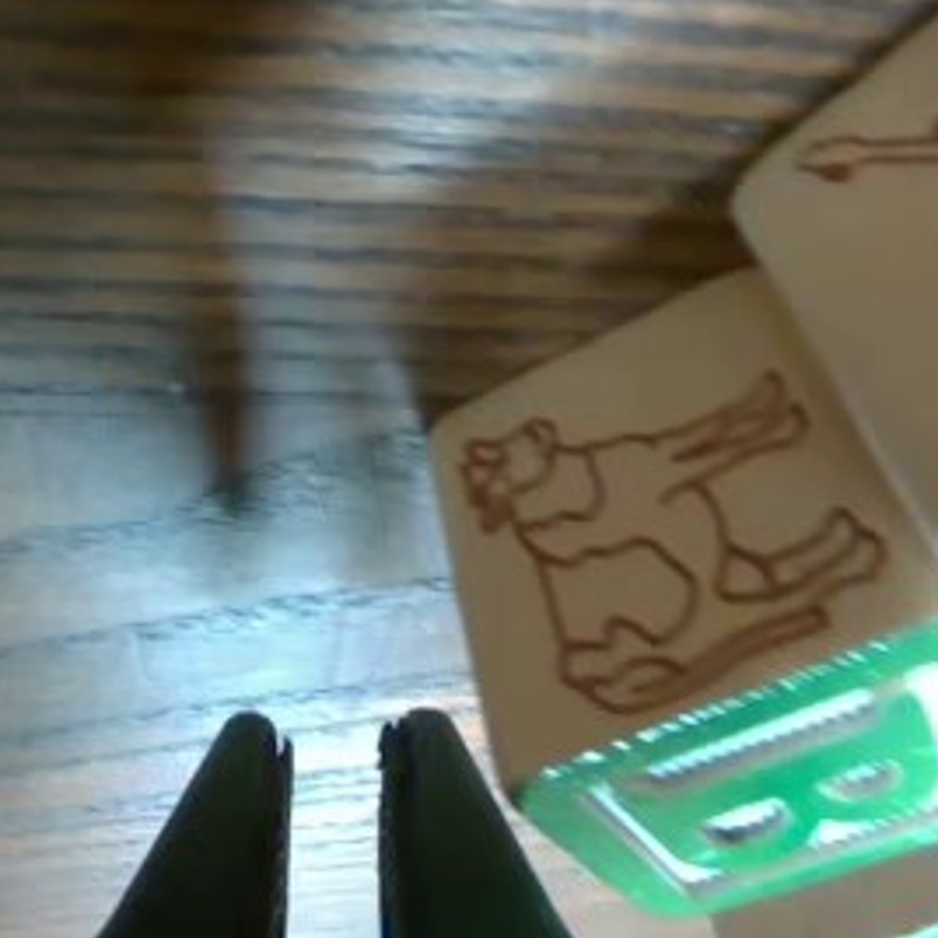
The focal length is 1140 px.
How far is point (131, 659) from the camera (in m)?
0.11
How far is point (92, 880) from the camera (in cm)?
14.1
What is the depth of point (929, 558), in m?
0.06
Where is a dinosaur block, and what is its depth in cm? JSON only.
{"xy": [754, 687], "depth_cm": 6.3}
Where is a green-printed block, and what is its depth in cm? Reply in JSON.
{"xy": [880, 754], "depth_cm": 6.7}
